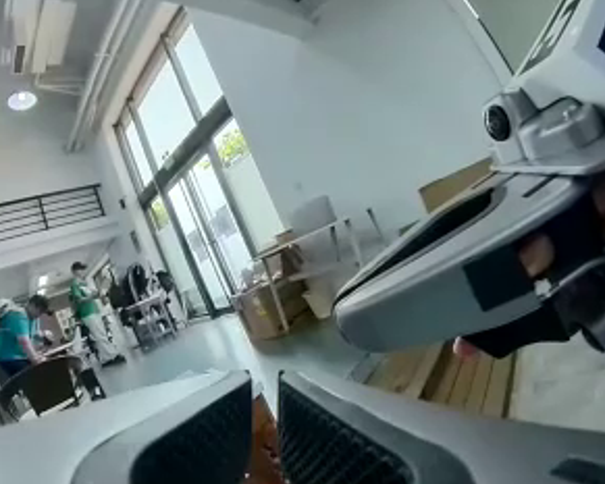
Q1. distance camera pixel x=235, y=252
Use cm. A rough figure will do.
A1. 434 cm

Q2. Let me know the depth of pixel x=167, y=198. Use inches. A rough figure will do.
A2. 193 in

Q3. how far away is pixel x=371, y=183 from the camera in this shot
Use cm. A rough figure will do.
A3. 263 cm

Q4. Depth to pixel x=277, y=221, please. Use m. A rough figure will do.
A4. 3.76 m

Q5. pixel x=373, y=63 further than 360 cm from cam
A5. no

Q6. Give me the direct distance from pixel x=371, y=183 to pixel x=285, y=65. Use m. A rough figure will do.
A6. 1.38 m

